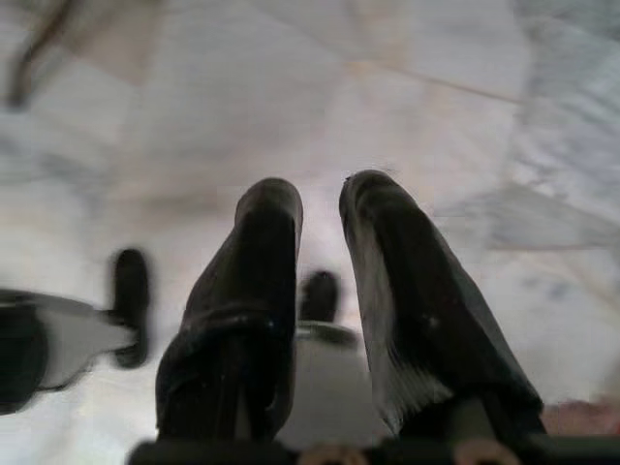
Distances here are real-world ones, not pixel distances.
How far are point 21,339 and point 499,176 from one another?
701 mm

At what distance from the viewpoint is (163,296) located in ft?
2.17

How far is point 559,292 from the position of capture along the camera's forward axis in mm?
670

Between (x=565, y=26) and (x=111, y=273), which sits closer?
(x=111, y=273)

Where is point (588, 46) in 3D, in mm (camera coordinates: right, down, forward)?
(537, -350, 739)

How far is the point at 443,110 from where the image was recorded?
683 mm

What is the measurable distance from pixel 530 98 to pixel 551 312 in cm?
38.3

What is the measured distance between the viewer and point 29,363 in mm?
348

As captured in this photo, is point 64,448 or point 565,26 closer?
point 64,448

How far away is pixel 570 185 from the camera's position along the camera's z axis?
67.6cm

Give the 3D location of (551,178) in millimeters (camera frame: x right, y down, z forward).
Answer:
(427, -89, 677)

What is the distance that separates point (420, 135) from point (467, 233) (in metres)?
0.19

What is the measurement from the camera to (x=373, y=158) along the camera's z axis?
670mm

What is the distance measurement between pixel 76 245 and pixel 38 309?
32.7 centimetres

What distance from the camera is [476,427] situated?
0.226 ft

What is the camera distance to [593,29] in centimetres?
75.4

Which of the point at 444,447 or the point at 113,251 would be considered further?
the point at 113,251

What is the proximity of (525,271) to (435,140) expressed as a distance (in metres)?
0.28

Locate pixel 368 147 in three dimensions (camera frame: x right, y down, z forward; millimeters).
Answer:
(103, -141, 671)

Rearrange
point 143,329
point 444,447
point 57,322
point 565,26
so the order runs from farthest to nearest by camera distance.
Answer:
point 565,26 > point 143,329 > point 57,322 > point 444,447

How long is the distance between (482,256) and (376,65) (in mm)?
383

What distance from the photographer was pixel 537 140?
2.242 feet

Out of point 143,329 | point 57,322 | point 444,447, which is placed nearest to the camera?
point 444,447
